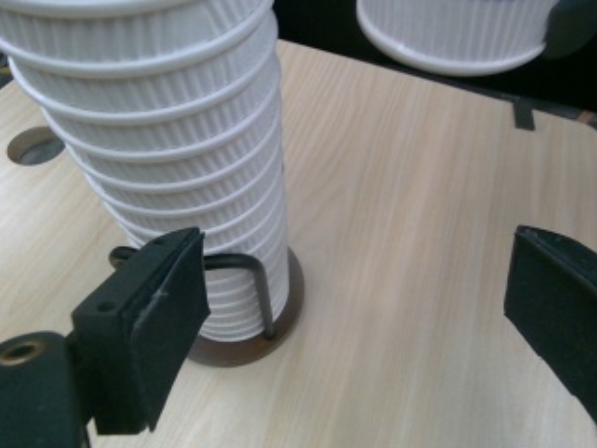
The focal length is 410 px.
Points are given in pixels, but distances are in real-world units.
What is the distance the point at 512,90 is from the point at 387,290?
1.223 metres

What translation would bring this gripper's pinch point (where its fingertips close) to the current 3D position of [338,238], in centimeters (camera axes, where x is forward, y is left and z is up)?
(22.1, -1.8, -0.4)

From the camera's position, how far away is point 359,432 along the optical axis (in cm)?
25.5

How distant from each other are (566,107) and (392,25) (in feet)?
4.686

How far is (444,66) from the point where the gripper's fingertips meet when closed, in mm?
75

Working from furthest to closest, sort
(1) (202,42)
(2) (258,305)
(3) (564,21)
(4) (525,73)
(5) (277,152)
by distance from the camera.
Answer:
(4) (525,73), (2) (258,305), (5) (277,152), (3) (564,21), (1) (202,42)

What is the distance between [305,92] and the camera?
43.6 cm

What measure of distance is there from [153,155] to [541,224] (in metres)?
0.345

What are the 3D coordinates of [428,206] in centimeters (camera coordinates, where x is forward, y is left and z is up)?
(35.5, -11.5, 1.6)

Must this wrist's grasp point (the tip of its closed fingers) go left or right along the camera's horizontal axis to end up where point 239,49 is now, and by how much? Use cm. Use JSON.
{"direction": "left", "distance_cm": 3.1}

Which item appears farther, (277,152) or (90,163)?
(277,152)

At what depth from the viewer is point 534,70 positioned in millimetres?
1171

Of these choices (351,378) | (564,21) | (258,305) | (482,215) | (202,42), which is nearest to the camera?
(202,42)

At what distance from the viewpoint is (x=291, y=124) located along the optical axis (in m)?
0.408

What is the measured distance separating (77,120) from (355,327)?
23.1 centimetres

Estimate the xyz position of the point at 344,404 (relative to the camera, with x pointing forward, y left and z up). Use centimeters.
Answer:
(26.4, -3.0, -11.8)

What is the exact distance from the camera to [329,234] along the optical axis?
1.104ft

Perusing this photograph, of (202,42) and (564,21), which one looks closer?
(202,42)

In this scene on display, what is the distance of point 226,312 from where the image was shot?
0.231 meters

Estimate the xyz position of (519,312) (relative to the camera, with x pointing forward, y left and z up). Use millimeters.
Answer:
(81, -46, -18)

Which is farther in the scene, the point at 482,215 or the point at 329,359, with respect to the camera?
the point at 482,215

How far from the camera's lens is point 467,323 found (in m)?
0.295

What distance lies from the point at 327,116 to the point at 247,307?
9.77 inches

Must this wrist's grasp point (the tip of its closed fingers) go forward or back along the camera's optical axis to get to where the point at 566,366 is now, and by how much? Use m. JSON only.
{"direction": "back", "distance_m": 0.043}

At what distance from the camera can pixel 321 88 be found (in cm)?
43.9

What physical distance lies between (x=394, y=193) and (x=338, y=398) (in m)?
0.183

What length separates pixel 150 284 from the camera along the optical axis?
0.245 feet
